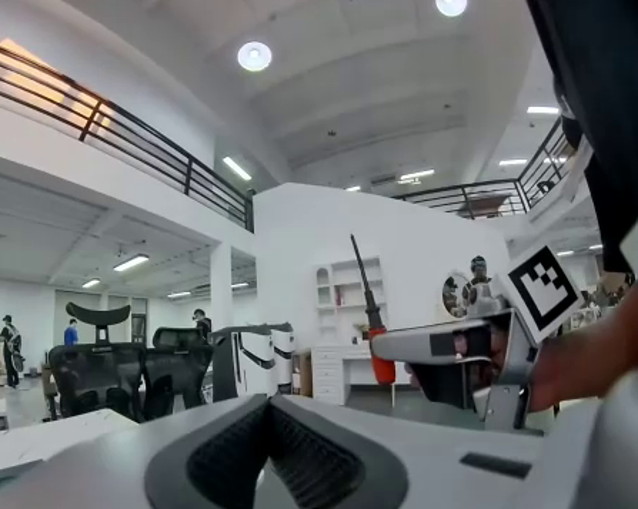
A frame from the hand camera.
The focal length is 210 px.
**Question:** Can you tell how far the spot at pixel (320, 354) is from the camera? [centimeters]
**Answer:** 246.7 cm

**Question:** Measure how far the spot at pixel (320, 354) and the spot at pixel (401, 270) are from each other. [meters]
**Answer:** 1.586 m

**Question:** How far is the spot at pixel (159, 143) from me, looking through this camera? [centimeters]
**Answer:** 236.2 cm

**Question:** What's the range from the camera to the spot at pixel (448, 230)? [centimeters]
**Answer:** 304.2 cm

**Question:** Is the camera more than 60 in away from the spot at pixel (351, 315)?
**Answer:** yes

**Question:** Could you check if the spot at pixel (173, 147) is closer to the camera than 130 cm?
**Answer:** no

